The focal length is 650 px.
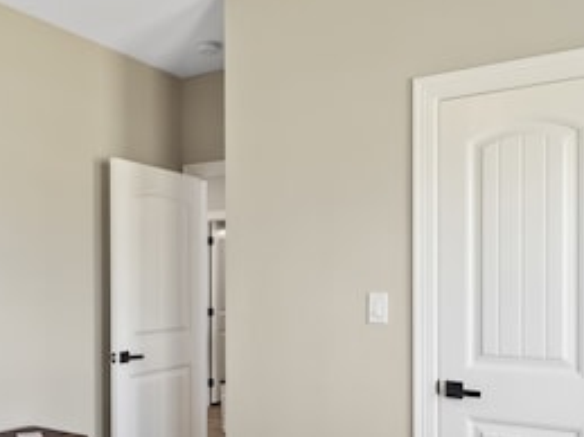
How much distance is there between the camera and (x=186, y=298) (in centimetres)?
403

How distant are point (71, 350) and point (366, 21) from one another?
7.36 ft

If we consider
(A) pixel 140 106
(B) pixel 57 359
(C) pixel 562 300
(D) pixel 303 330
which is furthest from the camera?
(A) pixel 140 106

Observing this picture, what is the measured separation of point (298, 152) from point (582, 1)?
1.20 m

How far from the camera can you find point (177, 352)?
391cm

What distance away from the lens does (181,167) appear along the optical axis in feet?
14.2

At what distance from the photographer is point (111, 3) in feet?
10.6

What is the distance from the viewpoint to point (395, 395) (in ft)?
8.24

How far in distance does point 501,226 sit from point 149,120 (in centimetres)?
248

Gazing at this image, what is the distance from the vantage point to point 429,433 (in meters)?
2.41

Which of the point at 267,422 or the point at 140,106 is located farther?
the point at 140,106

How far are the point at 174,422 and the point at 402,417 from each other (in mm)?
1836

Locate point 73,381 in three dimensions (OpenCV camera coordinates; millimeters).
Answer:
(-1193, 896, 3412)

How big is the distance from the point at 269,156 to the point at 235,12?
2.32 feet

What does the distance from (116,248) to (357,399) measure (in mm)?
1640

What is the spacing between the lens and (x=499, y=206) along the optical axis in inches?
93.5

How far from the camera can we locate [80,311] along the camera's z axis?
138 inches

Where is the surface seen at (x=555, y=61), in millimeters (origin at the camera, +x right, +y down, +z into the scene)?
(907, -529, 2312)

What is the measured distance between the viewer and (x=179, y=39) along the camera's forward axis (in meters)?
3.70

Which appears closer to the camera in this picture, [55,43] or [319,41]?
[319,41]

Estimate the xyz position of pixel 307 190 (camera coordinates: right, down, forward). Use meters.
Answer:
(0.06, -0.11, 2.81)

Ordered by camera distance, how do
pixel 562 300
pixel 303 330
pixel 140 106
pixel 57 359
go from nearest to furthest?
pixel 562 300, pixel 303 330, pixel 57 359, pixel 140 106

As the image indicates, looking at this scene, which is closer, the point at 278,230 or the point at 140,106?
the point at 278,230
